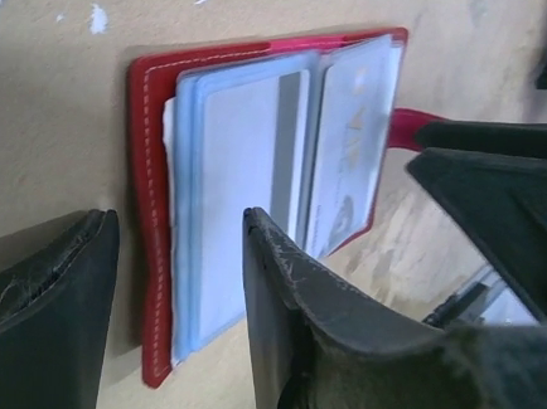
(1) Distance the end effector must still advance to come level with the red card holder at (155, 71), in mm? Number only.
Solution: 28
